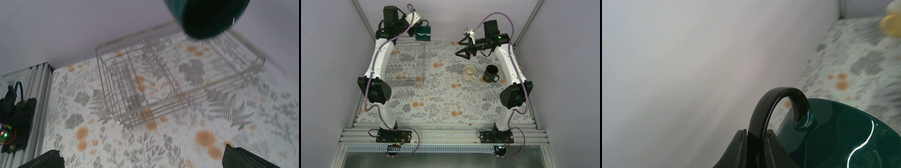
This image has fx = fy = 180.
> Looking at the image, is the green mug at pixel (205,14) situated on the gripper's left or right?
The answer is right.
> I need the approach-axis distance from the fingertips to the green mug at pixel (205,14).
I'd say 192 mm.
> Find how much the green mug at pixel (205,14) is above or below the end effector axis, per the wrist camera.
Estimate: 72 mm up.
